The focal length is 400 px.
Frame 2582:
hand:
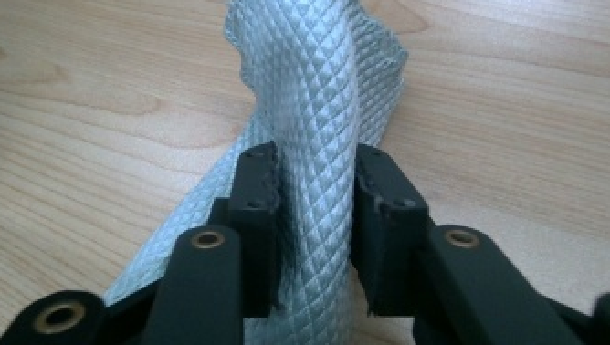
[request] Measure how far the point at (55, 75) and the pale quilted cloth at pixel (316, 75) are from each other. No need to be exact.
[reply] About 126 mm, straight-line.
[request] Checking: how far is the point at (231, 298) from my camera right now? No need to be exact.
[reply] Around 55 mm.
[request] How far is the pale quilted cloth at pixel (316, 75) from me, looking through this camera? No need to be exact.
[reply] Around 79 mm.
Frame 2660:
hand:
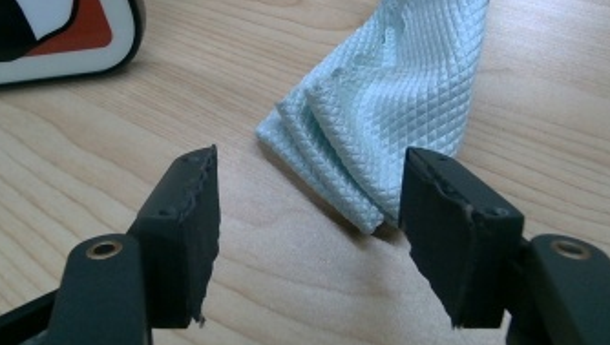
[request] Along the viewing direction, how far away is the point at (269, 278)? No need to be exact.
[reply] Maybe 134 mm.
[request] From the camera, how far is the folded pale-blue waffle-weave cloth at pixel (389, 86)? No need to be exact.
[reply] I'd say 147 mm.
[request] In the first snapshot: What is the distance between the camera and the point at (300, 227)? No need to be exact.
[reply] Roughly 81 mm from the viewpoint.
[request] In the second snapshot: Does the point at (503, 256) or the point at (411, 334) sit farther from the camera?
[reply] It would be the point at (411, 334).
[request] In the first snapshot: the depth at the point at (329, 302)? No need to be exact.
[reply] Roughly 80 mm.
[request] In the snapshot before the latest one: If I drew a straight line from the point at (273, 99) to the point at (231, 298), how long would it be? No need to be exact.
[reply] Roughly 51 mm in a straight line.
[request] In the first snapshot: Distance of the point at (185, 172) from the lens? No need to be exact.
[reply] Roughly 128 mm.
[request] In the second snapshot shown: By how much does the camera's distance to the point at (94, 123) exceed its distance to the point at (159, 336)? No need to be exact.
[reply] The point at (94, 123) is 37 mm farther back.
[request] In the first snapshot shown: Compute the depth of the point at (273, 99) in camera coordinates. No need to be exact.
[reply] Estimated at 92 mm.
